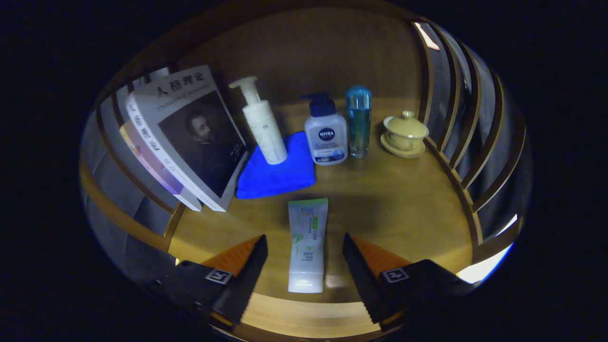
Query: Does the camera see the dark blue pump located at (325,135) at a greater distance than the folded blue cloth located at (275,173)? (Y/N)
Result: N
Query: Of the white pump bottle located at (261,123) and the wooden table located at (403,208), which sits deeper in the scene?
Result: The farther one is the white pump bottle.
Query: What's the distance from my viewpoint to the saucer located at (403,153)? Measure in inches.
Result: Approximately 8.8in.
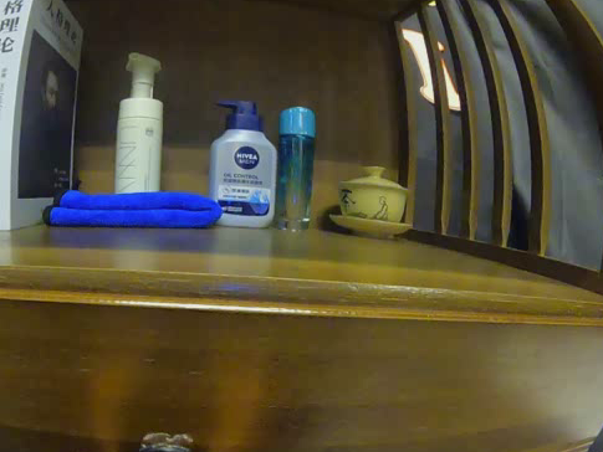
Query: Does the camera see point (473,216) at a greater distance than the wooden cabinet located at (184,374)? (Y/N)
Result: Y
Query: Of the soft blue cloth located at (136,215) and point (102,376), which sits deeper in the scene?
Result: The farther one is the soft blue cloth located at (136,215).
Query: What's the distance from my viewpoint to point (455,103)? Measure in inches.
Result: Approximately 16.3in.
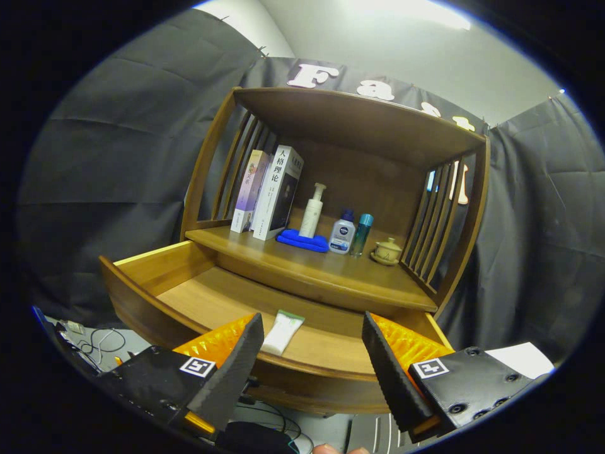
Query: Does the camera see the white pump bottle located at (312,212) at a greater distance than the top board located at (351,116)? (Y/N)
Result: Y
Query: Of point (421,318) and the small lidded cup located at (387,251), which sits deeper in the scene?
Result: The farther one is the small lidded cup located at (387,251).
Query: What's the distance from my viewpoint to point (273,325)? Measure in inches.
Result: Approximately 12.7in.
